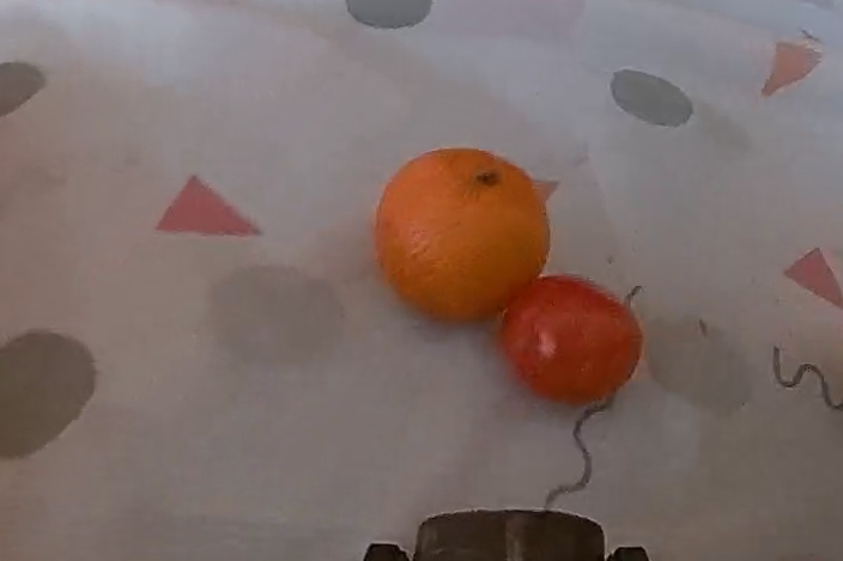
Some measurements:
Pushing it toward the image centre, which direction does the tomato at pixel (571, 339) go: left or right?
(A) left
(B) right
(A) left
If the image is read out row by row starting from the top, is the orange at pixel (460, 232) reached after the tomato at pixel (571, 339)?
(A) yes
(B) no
(B) no
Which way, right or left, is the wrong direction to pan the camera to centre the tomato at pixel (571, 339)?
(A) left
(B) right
(A) left
